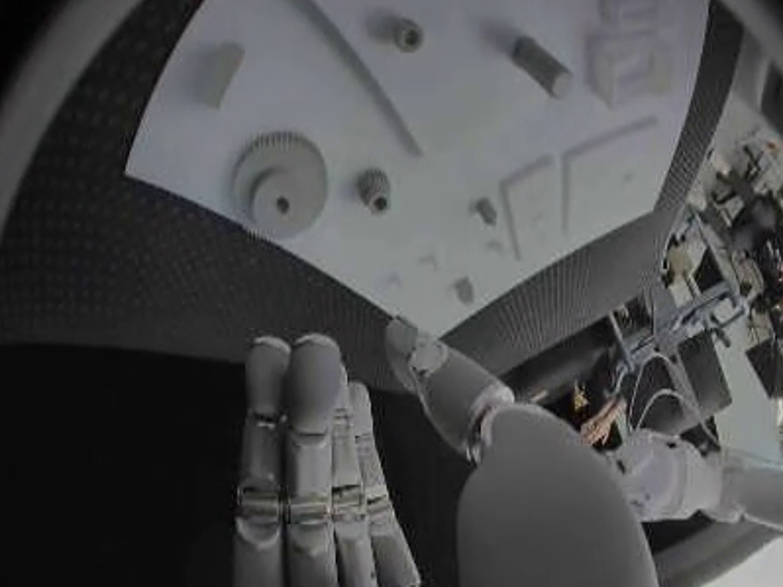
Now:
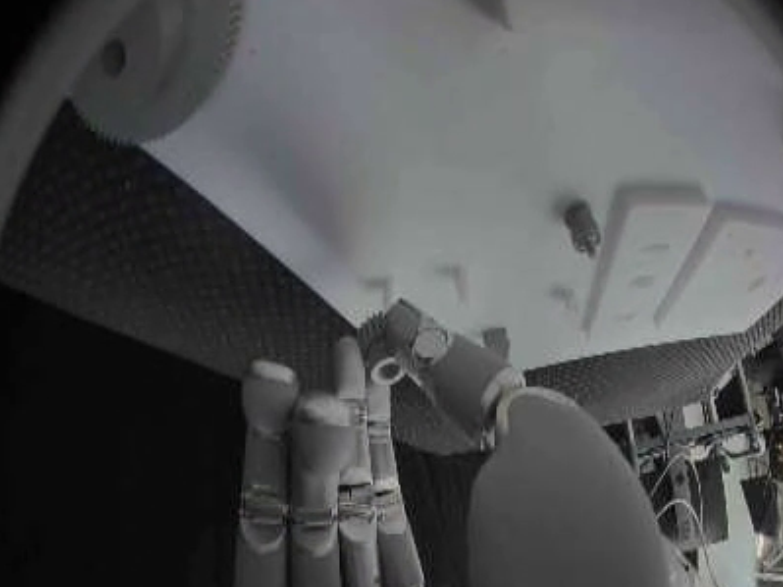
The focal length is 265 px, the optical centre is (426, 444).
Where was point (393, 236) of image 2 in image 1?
[395, 252]
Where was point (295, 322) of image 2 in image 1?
[342, 317]
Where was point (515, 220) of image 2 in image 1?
[453, 222]
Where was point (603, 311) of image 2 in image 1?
[524, 244]
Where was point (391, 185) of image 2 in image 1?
[391, 230]
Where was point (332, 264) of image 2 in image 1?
[365, 275]
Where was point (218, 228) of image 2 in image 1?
[303, 273]
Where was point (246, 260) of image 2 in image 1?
[317, 286]
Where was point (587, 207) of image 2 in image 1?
[487, 199]
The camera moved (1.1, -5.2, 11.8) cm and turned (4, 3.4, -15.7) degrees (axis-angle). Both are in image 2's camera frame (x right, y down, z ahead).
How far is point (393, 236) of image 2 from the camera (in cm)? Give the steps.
Same point in image 1: (395, 252)
Lens distortion: too large to triangulate
Estimated depth ~ 10.9 cm
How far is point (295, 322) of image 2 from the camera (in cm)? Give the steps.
Same point in image 1: (342, 317)
Lens distortion: too large to triangulate
Estimated depth ~ 16.1 cm
